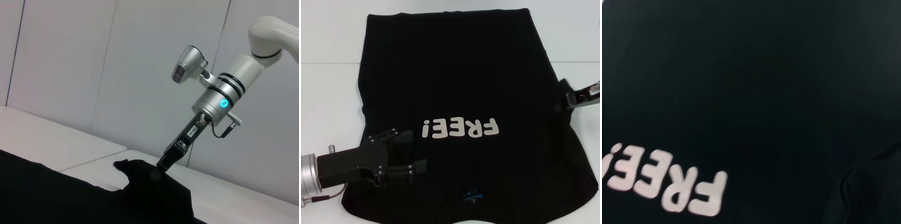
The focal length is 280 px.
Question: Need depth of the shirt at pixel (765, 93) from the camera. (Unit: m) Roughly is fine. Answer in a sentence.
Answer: That's 0.34 m.

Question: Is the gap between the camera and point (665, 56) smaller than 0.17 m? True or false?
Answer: false

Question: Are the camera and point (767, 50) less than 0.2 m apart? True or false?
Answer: false

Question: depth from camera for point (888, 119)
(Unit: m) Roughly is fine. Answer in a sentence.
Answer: Point (888, 119) sits about 0.28 m away.

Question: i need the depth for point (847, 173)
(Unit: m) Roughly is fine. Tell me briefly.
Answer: Roughly 0.27 m.

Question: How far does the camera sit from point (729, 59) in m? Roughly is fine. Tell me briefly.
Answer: Roughly 0.38 m from the viewpoint.

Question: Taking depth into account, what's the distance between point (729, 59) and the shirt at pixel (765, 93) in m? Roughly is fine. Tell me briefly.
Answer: 0.08 m

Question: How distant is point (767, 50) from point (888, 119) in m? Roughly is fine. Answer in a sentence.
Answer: I get 0.17 m.

